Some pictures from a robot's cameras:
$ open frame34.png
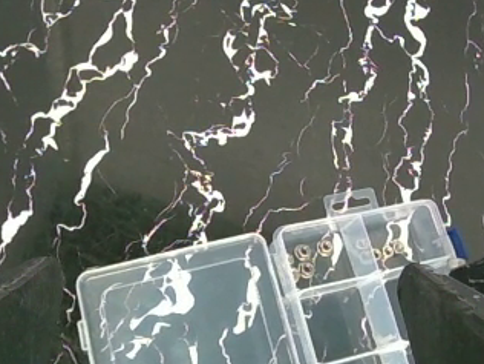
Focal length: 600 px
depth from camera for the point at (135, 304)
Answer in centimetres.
41.9

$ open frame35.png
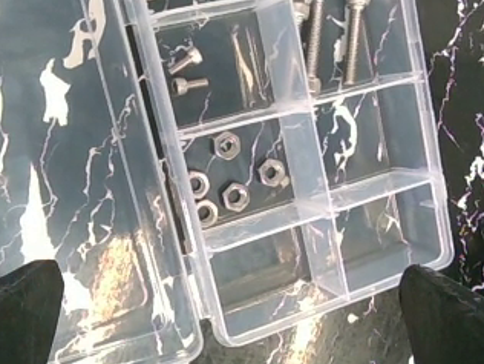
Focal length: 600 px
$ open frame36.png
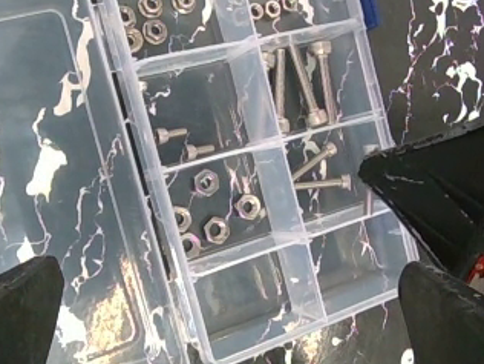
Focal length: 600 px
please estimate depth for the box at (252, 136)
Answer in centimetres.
32.9

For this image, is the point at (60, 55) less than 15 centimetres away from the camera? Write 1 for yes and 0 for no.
0

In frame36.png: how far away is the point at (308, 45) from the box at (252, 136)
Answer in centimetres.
6.5

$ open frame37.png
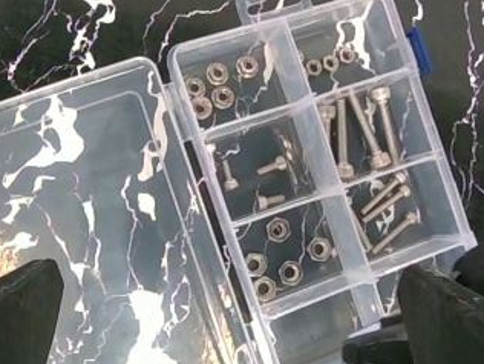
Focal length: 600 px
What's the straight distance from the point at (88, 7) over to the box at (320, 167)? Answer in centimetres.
16.2

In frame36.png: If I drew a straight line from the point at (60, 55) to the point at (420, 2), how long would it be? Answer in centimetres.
22.9

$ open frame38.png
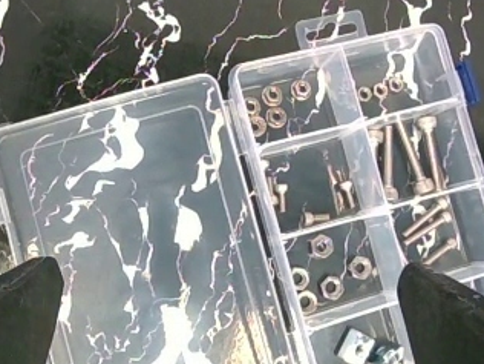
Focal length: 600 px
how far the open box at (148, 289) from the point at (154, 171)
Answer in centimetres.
7.0

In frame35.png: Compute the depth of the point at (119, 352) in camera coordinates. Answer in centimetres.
29.3

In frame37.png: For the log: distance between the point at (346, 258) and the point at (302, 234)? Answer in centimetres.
3.0

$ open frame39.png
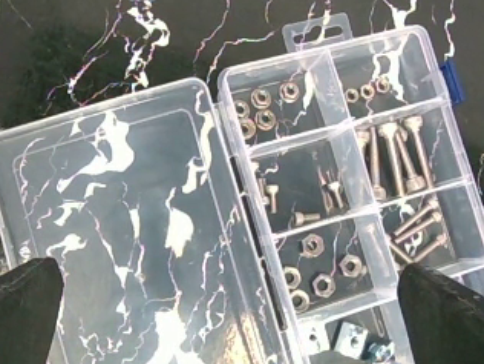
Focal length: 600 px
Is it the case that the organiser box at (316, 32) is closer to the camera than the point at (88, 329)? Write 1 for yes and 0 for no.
0

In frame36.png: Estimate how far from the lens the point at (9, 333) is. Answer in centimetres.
11.6

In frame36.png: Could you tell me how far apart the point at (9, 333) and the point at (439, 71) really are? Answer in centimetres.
34.0

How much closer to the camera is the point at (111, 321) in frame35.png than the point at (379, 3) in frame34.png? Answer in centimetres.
28.3

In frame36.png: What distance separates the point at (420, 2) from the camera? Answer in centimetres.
38.7

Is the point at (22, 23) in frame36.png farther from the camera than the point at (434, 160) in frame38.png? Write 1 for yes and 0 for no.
0

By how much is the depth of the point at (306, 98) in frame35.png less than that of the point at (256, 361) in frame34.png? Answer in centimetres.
15.0

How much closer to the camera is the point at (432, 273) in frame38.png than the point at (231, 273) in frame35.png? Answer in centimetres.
17.5

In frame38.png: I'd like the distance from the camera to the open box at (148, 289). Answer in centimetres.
34.7

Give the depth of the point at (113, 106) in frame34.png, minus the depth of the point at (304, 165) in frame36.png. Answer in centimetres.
12.5

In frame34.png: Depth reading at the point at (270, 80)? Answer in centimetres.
51.5

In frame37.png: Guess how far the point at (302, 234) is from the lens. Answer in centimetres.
35.7

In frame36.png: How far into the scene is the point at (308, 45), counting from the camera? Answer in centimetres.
34.7

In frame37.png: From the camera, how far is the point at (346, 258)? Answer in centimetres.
34.4

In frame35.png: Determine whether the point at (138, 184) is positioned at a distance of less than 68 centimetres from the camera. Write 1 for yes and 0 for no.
1

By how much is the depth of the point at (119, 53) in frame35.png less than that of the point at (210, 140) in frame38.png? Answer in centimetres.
8.4

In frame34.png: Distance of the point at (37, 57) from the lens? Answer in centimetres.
47.5

